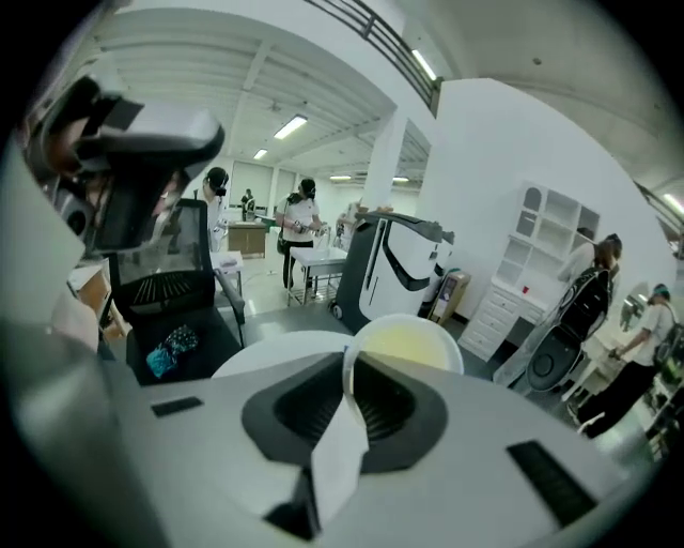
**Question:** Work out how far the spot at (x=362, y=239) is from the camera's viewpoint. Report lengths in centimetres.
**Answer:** 124.7 cm

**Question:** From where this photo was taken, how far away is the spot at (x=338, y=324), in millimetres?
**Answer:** 1510 mm

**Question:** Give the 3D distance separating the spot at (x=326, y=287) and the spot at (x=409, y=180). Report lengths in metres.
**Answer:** 4.125 m

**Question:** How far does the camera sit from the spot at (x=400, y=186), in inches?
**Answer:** 182.0 in

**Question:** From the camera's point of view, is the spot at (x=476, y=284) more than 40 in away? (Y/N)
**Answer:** Y

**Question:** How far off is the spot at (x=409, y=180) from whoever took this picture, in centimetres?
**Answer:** 424.4 cm

